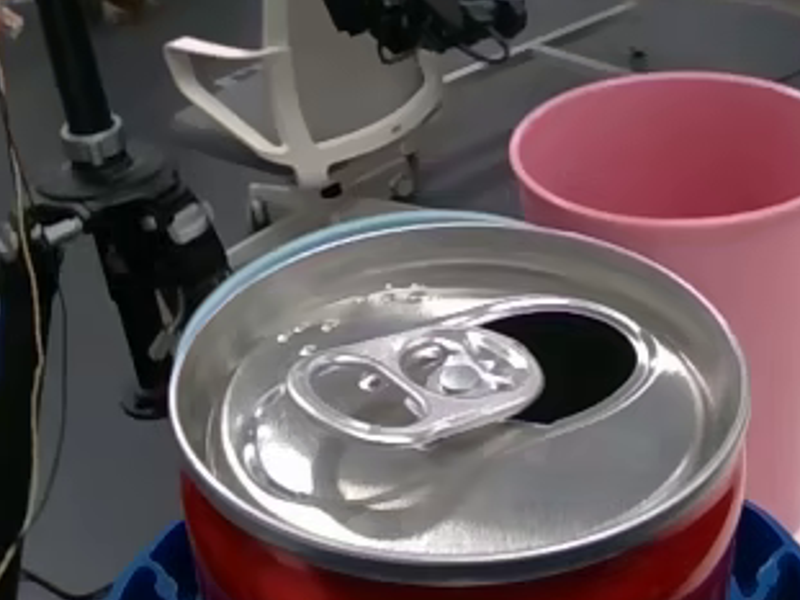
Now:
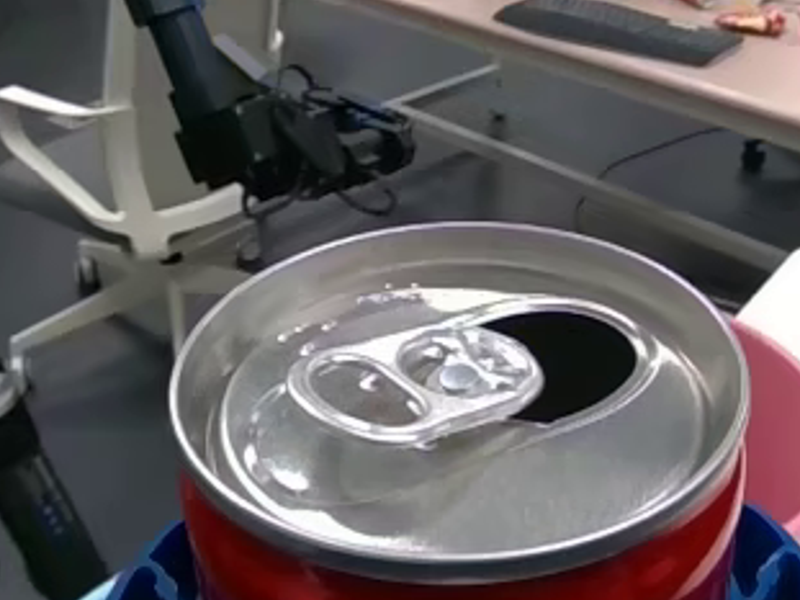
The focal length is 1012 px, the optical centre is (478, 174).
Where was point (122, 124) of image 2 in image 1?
[281, 64]
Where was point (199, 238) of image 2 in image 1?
[356, 171]
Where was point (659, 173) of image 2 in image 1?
out of view
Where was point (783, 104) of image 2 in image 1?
out of view
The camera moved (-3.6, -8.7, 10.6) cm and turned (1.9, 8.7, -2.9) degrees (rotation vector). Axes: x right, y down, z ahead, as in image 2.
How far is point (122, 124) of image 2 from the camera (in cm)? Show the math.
Match in image 1: (281, 64)
Lens distortion: small
With the camera's turn undone = (281, 64) rotated by (-1.9, -8.7, 2.9) degrees = (122, 80)
Parallax in y = 80 - 124 = -44 px
Pixels from centre = 80 - 174 = -94 px
Depth = (focal length × move down - pixels from centre × move ahead) / parallax = (1012 × (-8.7) - (-94) × 10.6) / (-44) = (-8804.4 - (-996.4)) / (-44) = -7808 / (-44) = 177.5 cm
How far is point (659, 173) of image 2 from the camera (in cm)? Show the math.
Match in image 1: out of view, so can't triangulate
Depth ≈ 308.8 cm
